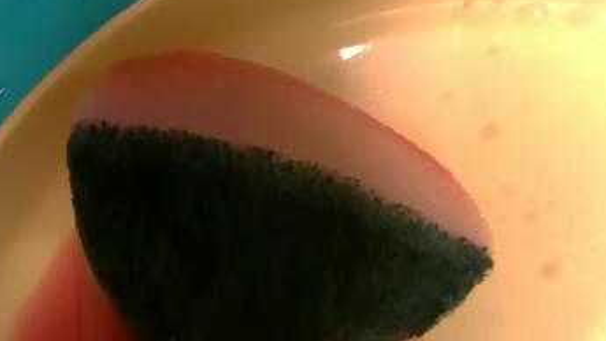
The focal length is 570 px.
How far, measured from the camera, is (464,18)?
0.299 ft

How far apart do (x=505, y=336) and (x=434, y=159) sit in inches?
1.28

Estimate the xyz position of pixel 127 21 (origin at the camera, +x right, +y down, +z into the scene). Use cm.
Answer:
(-2.6, -2.2, 8.3)

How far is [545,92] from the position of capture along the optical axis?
0.307 feet

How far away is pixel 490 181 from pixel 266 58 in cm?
4.1

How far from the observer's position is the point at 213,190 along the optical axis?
0.240 ft

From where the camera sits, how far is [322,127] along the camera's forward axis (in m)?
0.08

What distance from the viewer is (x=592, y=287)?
101 millimetres

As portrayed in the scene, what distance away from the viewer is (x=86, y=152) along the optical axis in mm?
74

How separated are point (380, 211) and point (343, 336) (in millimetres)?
19

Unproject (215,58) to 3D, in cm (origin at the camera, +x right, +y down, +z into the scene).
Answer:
(-1.4, -1.7, 8.7)

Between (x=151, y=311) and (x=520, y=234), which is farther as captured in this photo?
(x=520, y=234)

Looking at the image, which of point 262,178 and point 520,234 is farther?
point 520,234

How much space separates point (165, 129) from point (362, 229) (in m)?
0.03

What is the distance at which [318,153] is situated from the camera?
0.257ft

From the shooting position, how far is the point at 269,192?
2.91 inches

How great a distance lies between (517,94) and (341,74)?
0.03 metres

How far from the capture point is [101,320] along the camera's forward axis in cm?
9.2

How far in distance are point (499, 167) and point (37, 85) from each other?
0.07 m

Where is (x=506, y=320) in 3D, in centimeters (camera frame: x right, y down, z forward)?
(3.3, 2.5, 10.0)
